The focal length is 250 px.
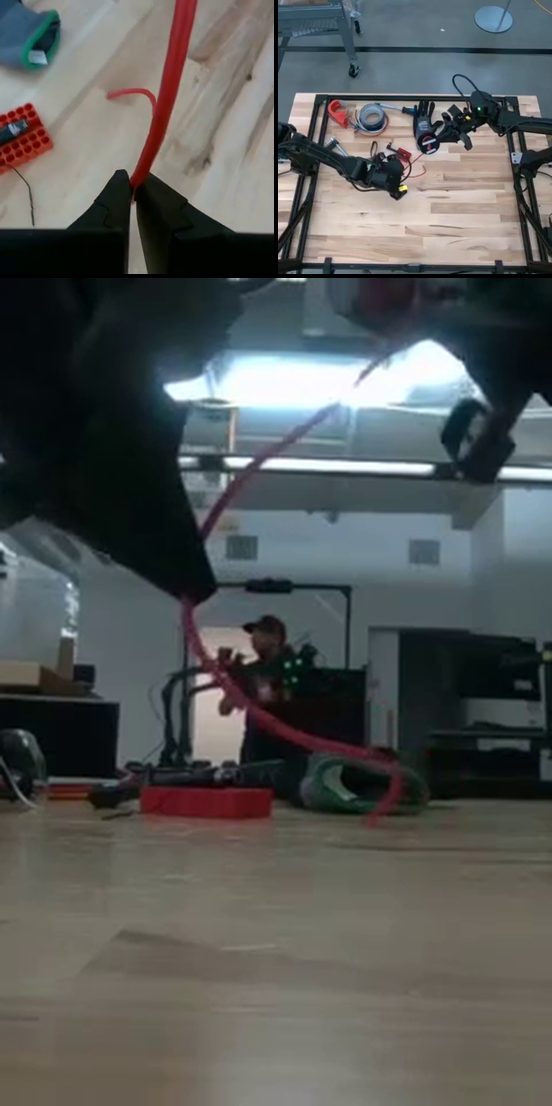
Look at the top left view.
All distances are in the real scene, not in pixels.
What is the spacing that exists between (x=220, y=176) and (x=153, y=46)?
149 mm

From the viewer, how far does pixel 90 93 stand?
0.786 feet

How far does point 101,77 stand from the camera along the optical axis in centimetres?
24.8

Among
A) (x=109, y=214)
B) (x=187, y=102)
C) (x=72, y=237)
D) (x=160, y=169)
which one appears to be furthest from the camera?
(x=187, y=102)

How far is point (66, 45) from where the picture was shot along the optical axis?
258 mm

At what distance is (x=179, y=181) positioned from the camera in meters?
0.22

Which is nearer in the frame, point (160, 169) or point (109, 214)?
point (109, 214)

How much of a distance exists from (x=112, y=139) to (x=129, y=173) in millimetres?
34

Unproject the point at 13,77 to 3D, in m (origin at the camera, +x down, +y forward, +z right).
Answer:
(-0.061, 0.235, -0.124)

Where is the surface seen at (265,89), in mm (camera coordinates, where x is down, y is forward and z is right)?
(-48, 268, 129)

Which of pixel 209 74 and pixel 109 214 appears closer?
pixel 109 214

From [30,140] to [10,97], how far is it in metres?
0.06

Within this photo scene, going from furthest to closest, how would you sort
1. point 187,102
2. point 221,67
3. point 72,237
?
point 221,67 > point 187,102 > point 72,237

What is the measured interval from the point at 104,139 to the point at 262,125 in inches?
5.94

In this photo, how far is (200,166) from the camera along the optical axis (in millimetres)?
227

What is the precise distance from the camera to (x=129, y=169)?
21.7 centimetres

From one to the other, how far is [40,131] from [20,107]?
3.0 cm

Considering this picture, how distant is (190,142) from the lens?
9.23 inches

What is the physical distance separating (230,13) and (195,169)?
19.8 cm

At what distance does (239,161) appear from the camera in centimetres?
23.4

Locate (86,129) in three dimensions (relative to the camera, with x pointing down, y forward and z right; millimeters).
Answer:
(-7, 225, -47)

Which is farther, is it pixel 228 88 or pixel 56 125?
pixel 228 88

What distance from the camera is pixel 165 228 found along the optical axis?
2.43 inches
